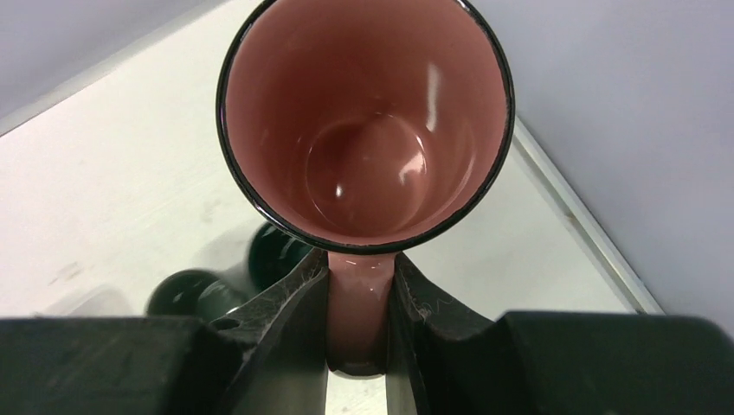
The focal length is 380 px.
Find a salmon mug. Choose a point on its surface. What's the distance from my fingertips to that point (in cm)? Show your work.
Where the fingertips would meet: at (356, 253), depth ≈ 14.9 cm
Salmon mug: at (365, 97), depth ≈ 14.6 cm
Ahead = object depth - fingertip depth = 14.6 - 14.9 = -0.3 cm
Right of the fingertips ≈ 0.4 cm
Down from the fingertips ≈ -6.1 cm
Straight-line distance = √(ahead² + right² + down²) = √((-0.3)² + 0.4² + (-6.1)²) = 6.1 cm
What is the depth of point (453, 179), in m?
0.13
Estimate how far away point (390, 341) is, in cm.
11.5
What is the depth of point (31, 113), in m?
0.48
